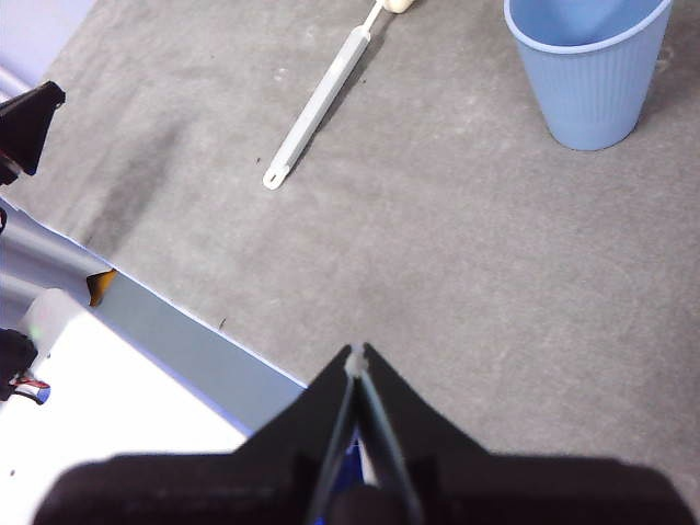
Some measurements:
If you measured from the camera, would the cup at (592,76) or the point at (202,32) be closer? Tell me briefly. Looks like the cup at (592,76).
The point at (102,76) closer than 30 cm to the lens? No
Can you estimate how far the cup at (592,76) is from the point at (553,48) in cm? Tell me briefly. Around 2.6 cm.
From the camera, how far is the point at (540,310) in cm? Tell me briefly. I'd say 30.4 cm.
